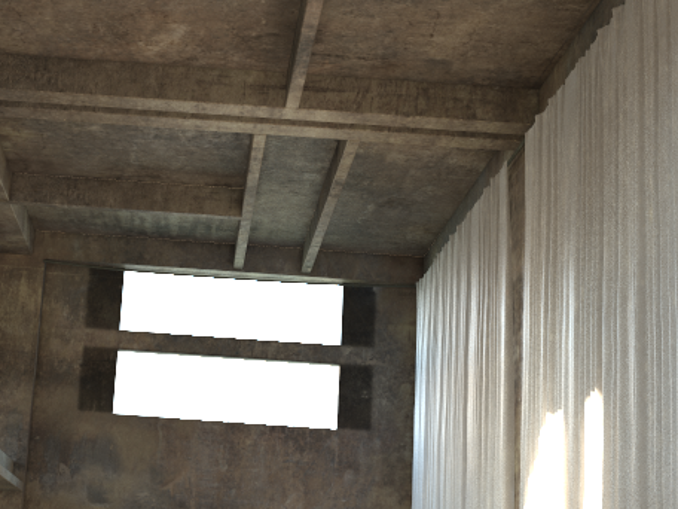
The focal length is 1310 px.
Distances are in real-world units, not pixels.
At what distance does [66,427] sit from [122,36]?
11187 millimetres

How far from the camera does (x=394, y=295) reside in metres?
28.1

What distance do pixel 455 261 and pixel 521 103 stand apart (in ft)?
16.4

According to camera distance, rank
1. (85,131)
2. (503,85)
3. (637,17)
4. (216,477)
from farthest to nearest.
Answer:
(216,477)
(85,131)
(503,85)
(637,17)

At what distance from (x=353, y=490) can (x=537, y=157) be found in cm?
1095

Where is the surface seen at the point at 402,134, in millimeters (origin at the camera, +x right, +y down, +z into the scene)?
(910, -1759, 19682)

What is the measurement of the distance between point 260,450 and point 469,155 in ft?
27.4

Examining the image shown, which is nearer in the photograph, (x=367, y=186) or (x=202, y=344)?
(x=367, y=186)

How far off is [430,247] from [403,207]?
2673 millimetres

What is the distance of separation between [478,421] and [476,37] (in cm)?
614

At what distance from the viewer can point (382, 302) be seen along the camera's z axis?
92.0 ft

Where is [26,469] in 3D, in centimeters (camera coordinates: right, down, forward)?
(-639, 440, 2609)

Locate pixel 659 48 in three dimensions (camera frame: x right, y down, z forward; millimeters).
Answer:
(3189, -2056, 13735)

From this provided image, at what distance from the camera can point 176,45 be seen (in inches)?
714

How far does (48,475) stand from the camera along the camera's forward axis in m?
26.2

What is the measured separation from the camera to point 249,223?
24.3m

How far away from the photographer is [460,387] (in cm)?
2236

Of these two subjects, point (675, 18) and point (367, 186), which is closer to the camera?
point (675, 18)

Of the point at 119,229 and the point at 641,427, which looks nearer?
the point at 641,427

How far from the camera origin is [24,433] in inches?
1028

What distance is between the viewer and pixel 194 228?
26674 mm

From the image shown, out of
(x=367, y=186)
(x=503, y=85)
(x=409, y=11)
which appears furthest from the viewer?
(x=367, y=186)

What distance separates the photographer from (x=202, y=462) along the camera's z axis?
2670cm
